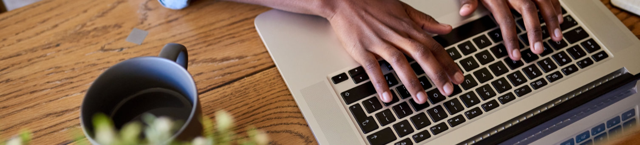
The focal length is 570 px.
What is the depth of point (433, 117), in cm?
54.0
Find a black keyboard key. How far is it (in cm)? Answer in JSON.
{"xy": [466, 31], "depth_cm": 60.7}
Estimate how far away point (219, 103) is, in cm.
56.1
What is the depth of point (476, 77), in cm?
56.7
